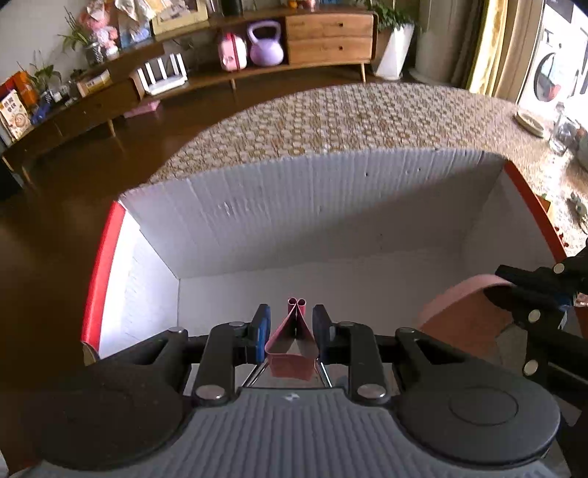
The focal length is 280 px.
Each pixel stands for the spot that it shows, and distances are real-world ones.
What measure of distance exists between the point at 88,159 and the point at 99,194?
16.57 inches

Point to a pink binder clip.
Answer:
(291, 346)

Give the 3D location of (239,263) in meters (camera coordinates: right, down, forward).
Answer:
(-0.043, 0.015, 0.227)

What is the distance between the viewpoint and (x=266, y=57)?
121.4 cm

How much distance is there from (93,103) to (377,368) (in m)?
1.74

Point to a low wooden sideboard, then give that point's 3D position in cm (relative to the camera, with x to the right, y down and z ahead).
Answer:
[323, 33], at (17.4, -112.7, 114.1)

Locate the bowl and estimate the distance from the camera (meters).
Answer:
(463, 320), 0.136 meters

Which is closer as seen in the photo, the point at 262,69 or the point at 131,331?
the point at 131,331

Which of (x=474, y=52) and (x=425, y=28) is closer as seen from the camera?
(x=474, y=52)

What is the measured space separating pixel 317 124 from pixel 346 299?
258mm

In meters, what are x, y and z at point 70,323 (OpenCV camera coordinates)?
(-0.844, 0.299, 0.770)

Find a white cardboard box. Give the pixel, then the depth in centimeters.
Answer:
(294,205), 18.2 centimeters

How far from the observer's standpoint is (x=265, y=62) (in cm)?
124.5

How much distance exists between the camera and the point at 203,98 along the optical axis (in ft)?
4.76

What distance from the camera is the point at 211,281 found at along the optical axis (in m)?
0.23

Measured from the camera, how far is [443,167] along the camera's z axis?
161mm

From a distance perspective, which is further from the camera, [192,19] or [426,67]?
[426,67]

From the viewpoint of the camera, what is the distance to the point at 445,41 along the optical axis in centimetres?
115.2

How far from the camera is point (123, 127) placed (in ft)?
4.57

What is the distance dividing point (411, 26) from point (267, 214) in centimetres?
181.3

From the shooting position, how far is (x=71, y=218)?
3.395 ft
